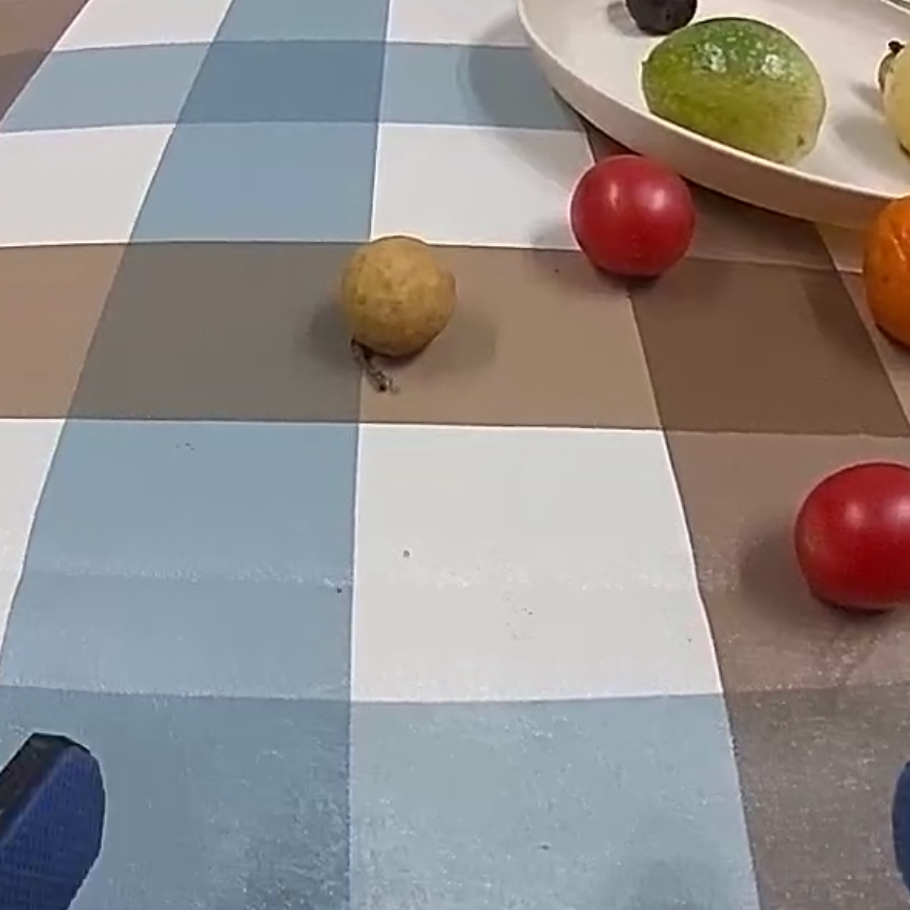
Please work out how wide the yellow fruit seen at (x=396, y=287) is.
=> Around 1 inch
Please tell me whether the yellow fruit seen at (x=396, y=287) or the cream oval plate is farther from the camera.
=> The cream oval plate
